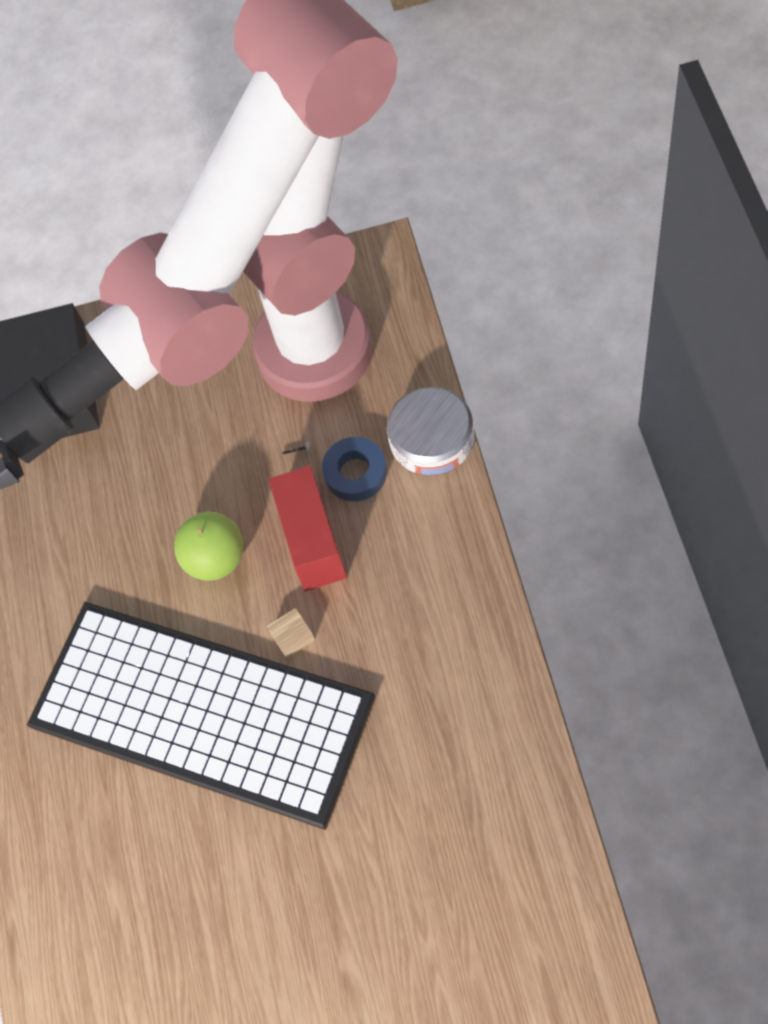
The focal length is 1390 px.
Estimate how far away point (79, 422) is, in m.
1.424
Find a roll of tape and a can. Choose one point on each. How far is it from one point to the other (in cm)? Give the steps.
Roll of tape: pixel (349, 453), depth ≈ 138.3 cm
Can: pixel (430, 430), depth ≈ 136.0 cm
Gap across the image ≈ 8.3 cm
Depth gap = 138.3 − 136.0 = 2.3 cm
Total distance = √(gap across the image² + depth gap²) = √(8.3² + 2.3²) = 8.6 cm
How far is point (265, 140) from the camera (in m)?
1.124
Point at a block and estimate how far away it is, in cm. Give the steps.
Pixel: (291, 633)
Edges: (281, 617), (300, 648)
Apparent size = √((300 − 281)² + (648 − 617)²) = 36 px
True size ≈ 3.5 cm
Depth = focal length × true size / apparent size = 1390 × 3.5 / 36 = 135.1 cm
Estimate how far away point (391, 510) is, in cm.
136.7
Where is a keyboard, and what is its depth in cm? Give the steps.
Pixel: (204, 713)
Edges: (57, 660), (350, 761)
Apparent size = √((350 − 57)² + (761 − 660)²) = 310 px
True size ≈ 30.0 cm
Depth = focal length × true size / apparent size = 1390 × 30.0 / 310 = 134.5 cm
